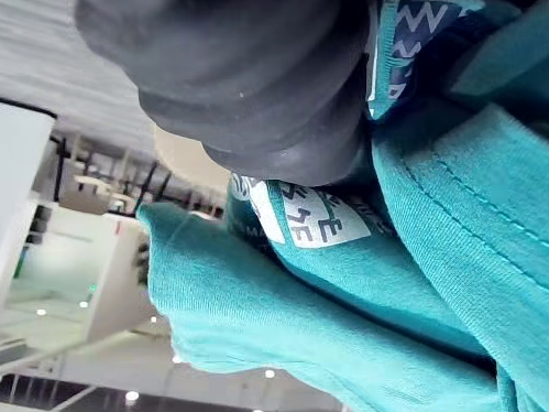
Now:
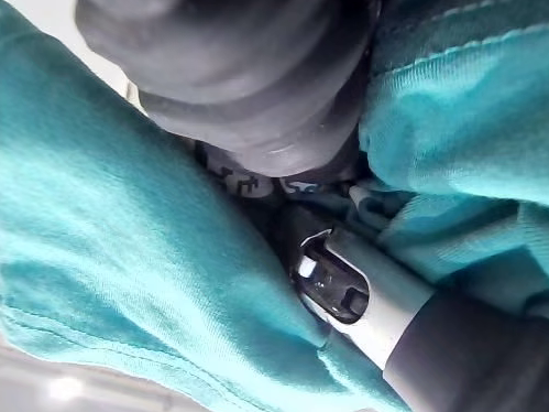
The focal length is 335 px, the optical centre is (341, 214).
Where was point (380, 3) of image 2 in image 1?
on the gripper
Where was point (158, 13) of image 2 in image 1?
on the gripper
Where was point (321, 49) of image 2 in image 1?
on the gripper
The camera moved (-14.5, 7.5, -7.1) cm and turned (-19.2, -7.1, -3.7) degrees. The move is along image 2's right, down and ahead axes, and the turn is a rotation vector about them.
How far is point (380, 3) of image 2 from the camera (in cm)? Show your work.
Match in image 1: it moves with the camera, so can't triangulate
Depth ≈ 6.7 cm
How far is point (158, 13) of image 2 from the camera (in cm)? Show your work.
Match in image 1: it moves with the camera, so can't triangulate
Depth ≈ 4.7 cm
